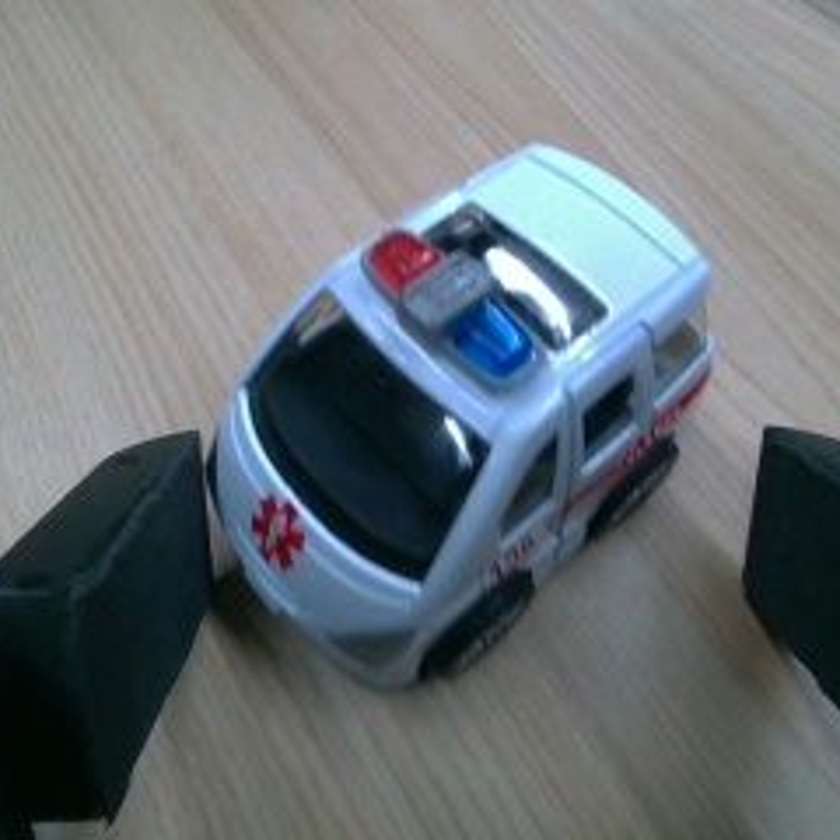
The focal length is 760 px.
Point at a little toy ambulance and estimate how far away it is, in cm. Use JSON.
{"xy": [470, 386], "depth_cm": 8.4}
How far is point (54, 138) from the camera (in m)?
0.151
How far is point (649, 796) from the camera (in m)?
0.091
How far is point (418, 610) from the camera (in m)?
0.084
